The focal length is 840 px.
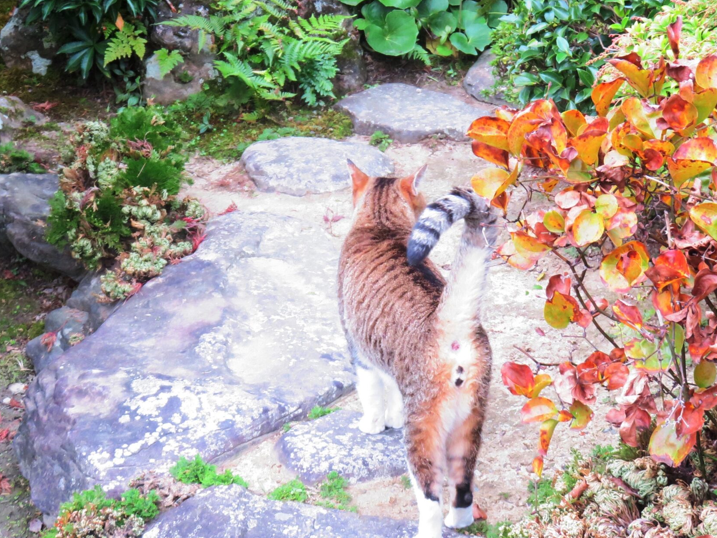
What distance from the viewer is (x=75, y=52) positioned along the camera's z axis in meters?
6.84

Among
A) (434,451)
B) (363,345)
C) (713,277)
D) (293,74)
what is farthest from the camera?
(293,74)

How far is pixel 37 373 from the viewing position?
4.87 metres

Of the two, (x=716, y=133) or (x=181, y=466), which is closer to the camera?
(x=716, y=133)

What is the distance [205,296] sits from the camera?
4.63 m

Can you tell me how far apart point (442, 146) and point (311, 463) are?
11.0ft

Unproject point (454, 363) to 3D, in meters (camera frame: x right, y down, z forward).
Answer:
(0.31, 0.30, 2.71)

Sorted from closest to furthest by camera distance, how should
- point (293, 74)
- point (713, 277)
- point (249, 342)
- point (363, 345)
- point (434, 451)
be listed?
point (713, 277)
point (434, 451)
point (363, 345)
point (249, 342)
point (293, 74)

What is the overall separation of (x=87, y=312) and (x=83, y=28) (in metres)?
2.91

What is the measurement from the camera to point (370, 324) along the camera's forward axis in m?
3.27

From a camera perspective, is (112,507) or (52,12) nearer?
(112,507)

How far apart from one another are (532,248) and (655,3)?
3443 mm

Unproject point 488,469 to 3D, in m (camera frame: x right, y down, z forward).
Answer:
(0.53, 0.81, 3.46)

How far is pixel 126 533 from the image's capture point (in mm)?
3207

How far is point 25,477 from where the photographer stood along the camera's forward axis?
422 cm

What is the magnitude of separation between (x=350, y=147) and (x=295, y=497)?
3.29 metres

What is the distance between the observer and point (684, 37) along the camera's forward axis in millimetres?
3566

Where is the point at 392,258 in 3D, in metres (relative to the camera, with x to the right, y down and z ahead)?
(0.13, -0.04, 3.30)

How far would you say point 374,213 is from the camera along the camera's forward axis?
374 centimetres

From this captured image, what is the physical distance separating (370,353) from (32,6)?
5.33 m

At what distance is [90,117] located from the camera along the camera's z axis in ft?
22.5

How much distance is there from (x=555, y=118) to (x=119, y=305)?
325 centimetres
